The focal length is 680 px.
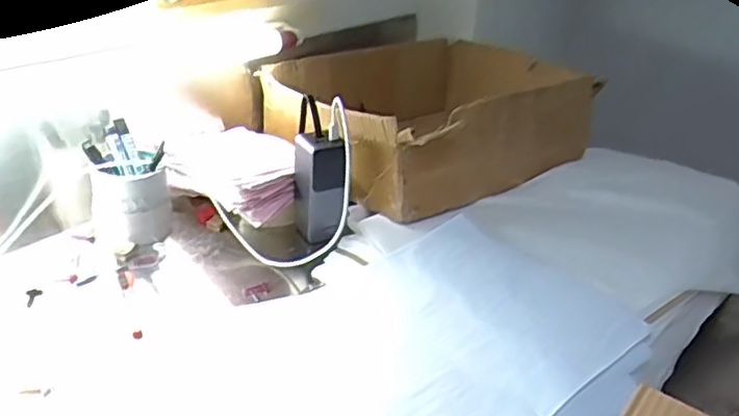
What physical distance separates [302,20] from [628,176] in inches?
22.76

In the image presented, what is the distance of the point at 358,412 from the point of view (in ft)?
1.973

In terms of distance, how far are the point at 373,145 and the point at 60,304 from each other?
0.398 m

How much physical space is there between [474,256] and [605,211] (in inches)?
17.11

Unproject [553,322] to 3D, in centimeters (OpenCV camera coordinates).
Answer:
(18.5, 11.6, 68.7)

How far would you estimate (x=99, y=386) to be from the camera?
23.87 inches

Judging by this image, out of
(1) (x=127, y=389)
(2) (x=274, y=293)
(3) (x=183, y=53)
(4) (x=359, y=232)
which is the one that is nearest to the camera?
(1) (x=127, y=389)

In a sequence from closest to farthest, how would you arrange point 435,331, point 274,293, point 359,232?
point 435,331, point 274,293, point 359,232

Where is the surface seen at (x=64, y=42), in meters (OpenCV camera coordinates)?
(-0.454, -0.247, 1.014)

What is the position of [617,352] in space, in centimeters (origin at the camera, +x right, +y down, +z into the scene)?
(24.6, 14.3, 67.7)

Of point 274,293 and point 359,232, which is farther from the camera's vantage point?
point 359,232

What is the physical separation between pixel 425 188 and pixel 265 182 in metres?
0.200

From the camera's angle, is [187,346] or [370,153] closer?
[187,346]

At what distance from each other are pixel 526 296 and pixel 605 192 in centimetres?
47.7

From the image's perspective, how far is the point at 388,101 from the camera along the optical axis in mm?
1231

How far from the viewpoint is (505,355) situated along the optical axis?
659 millimetres

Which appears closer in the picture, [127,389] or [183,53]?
[127,389]

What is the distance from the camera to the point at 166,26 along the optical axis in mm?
1014

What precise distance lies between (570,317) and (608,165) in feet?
1.681

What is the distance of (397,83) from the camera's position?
123.3 cm

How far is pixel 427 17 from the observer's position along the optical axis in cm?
132.4

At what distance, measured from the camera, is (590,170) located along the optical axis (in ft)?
3.793

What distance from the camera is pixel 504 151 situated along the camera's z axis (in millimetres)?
954
